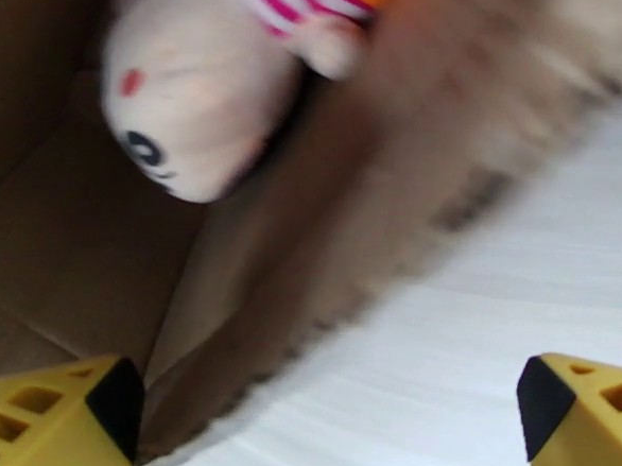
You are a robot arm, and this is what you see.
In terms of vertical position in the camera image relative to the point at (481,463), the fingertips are further up.
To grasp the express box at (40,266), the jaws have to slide left.
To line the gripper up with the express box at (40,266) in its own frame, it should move 15.9cm left and 5.2cm down.
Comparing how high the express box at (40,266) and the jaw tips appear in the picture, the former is higher.
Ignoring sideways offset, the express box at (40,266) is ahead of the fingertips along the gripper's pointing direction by 9.2cm.
